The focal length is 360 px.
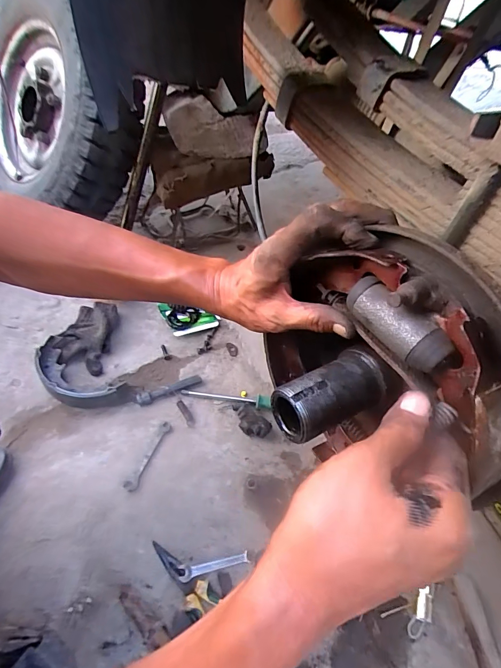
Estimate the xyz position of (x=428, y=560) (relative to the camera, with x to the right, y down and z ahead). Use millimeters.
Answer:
(84, 107, 170)

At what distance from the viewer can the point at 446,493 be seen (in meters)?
0.182

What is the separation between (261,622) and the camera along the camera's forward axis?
0.544 ft

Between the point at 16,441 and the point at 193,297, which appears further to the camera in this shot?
the point at 16,441

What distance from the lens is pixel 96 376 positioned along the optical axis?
29.28 inches

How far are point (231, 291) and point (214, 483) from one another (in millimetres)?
438

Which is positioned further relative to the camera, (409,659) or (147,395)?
(147,395)

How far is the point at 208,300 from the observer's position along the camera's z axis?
33.8 cm

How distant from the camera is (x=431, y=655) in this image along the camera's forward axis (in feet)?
1.697

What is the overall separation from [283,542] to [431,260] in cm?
19.7

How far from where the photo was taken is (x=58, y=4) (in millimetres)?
718

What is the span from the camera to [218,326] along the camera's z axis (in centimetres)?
84.6

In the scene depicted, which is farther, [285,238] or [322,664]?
[322,664]

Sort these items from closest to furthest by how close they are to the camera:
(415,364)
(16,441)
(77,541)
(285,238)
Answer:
(415,364), (285,238), (77,541), (16,441)

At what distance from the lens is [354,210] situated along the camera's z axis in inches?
10.83

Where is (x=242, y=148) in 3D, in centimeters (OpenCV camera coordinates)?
(-1.9, -42.4, 82.9)

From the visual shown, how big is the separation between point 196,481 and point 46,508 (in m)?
0.242

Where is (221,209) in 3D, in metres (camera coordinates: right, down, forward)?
(-0.088, -0.378, 1.096)

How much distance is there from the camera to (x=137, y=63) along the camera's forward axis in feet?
0.996

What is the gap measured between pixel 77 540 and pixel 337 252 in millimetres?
591

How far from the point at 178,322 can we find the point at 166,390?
17.4 centimetres

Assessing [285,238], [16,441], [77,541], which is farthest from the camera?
[16,441]

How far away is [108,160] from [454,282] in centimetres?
73.0
